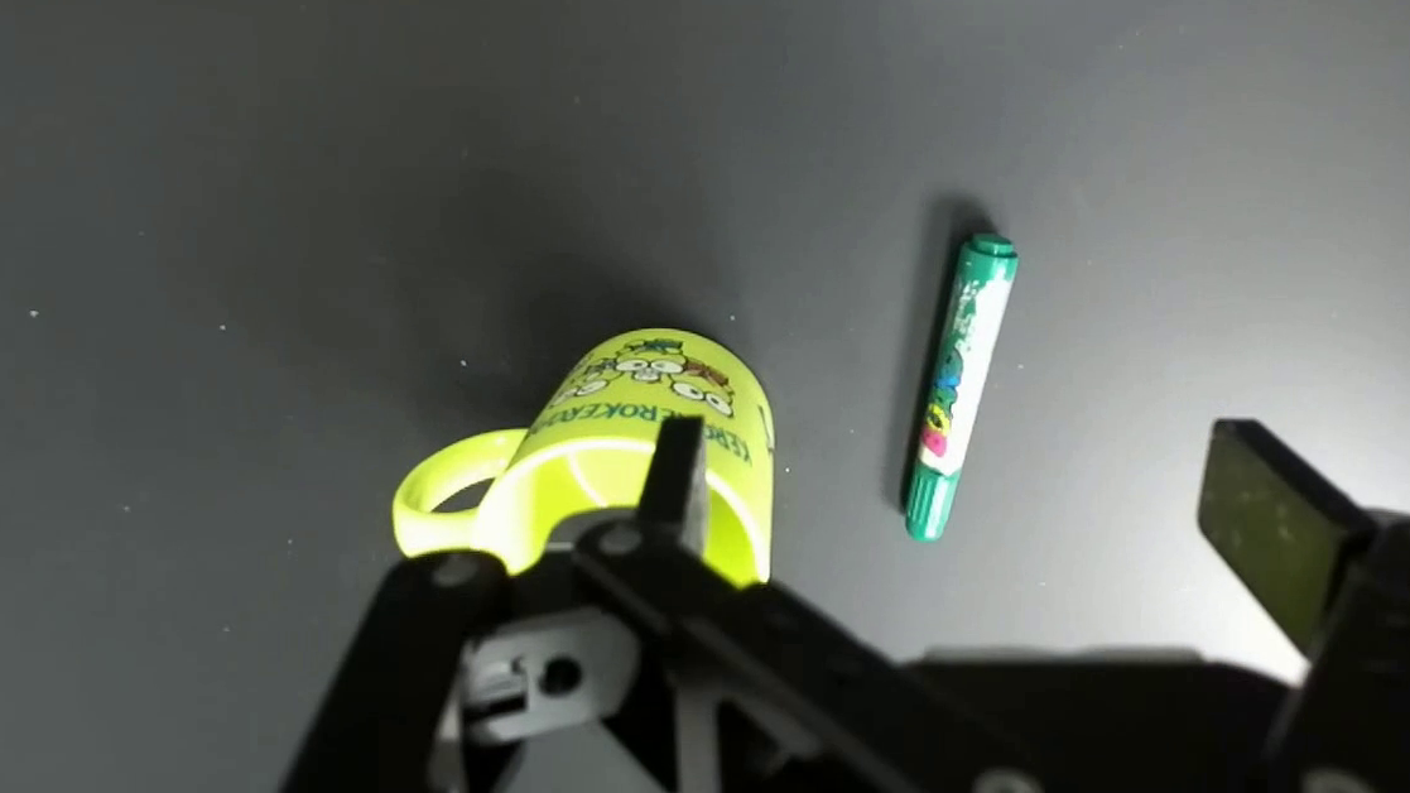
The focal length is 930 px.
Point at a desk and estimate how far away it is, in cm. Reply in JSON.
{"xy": [1173, 200], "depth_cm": 32.1}
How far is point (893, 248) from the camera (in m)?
0.33
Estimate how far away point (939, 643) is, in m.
0.39
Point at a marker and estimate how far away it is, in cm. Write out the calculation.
Location: (962, 369)
Endpoints: (918, 540), (994, 233)
Apparent size = sqrt((994 - 918)^2 + (540 - 233)^2) = 316 px
True size ≈ 11.9 cm
Depth = focal length * true size / apparent size = 930 * 11.9 / 316 = 35.0 cm
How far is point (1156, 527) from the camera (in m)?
0.36
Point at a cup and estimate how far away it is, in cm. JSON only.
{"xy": [625, 413], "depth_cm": 26.6}
